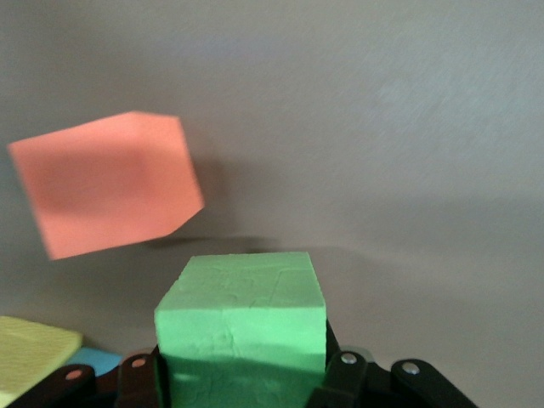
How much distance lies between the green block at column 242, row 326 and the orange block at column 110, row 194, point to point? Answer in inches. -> Around 3.5 in.
